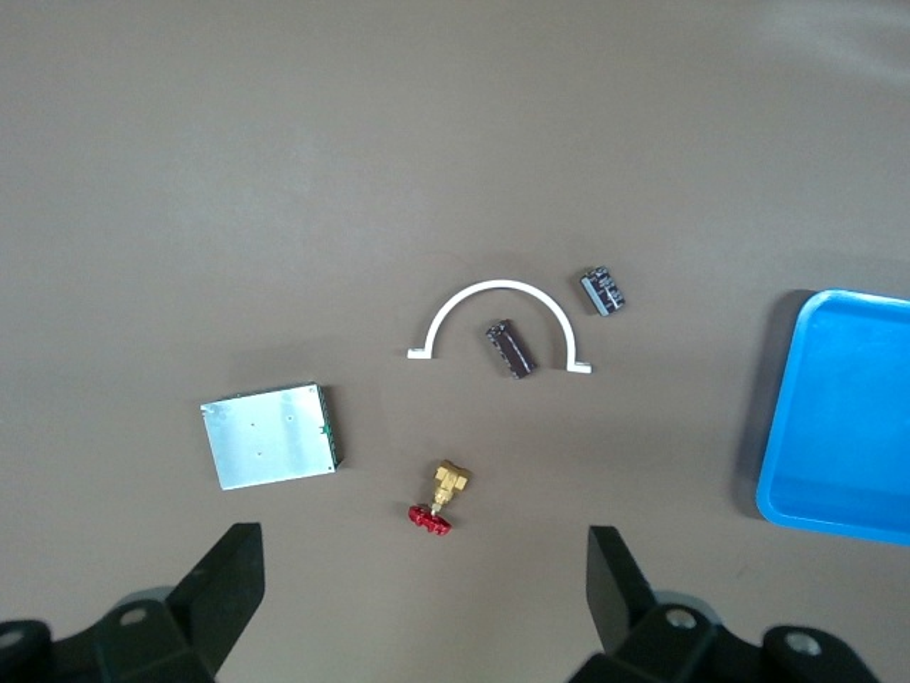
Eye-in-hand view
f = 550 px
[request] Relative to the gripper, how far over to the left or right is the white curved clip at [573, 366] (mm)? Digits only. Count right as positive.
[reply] 132
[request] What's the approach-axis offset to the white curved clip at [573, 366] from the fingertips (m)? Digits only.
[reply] 0.429
